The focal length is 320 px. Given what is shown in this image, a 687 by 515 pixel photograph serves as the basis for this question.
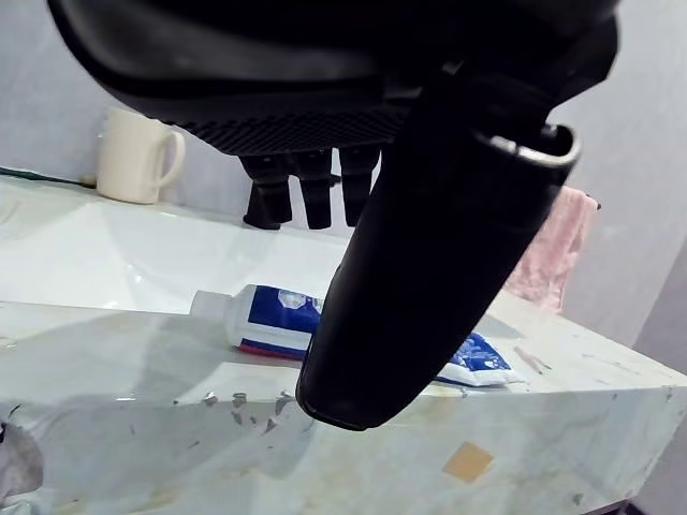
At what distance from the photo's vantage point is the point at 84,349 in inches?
5.06

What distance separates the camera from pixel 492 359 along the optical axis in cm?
20.5

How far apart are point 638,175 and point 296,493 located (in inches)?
44.81

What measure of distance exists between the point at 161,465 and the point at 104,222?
0.369m

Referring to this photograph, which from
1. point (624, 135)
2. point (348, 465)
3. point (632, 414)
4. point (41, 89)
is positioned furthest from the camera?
point (624, 135)

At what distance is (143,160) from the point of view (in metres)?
0.420

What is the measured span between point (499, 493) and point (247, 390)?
0.201 meters

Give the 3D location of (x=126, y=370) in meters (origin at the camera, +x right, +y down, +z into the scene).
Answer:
(-0.089, 0.038, 0.125)

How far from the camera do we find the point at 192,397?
12.5cm

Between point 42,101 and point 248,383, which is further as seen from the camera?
point 42,101

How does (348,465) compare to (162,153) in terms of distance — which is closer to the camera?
(348,465)

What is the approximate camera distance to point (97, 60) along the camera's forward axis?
43 millimetres

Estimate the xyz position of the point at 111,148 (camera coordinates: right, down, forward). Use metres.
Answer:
(-0.324, -0.160, 0.424)

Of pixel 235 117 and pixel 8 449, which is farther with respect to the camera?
pixel 8 449

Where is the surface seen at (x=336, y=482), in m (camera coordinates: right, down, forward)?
(-0.012, 0.106, 0.164)

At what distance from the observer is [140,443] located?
0.121 metres

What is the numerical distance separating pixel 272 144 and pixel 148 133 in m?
0.458

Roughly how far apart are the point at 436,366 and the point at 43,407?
130 millimetres

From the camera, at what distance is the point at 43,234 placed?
0.277 m

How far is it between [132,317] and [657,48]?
1183mm

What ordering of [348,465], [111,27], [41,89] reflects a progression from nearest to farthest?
[111,27]
[348,465]
[41,89]

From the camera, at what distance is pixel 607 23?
0.038 meters

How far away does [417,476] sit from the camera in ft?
0.616
